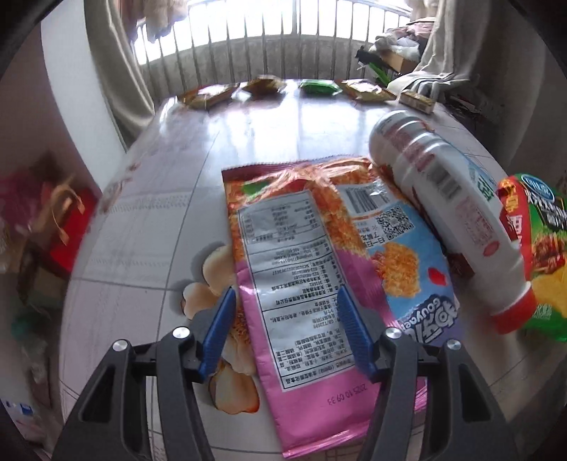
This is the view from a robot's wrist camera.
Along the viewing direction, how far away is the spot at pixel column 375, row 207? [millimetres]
146 millimetres

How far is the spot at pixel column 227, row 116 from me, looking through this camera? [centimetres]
29.2 centimetres

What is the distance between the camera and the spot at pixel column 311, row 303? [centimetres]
11.6 centimetres

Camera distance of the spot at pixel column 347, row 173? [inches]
6.4 inches

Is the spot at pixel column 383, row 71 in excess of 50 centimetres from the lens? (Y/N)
Y

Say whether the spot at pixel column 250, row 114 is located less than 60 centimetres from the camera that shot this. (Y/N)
Y

